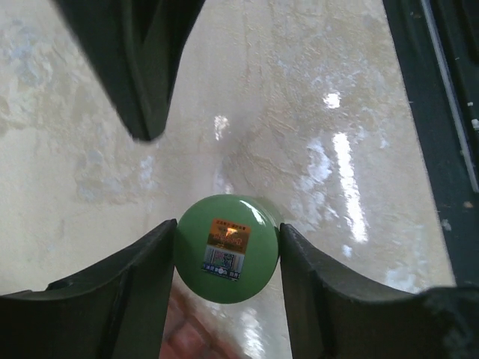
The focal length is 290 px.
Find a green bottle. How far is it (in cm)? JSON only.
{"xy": [227, 250], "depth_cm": 13.1}
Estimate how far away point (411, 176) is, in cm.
22.7
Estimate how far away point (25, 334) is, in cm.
4.8
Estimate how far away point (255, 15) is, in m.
0.261
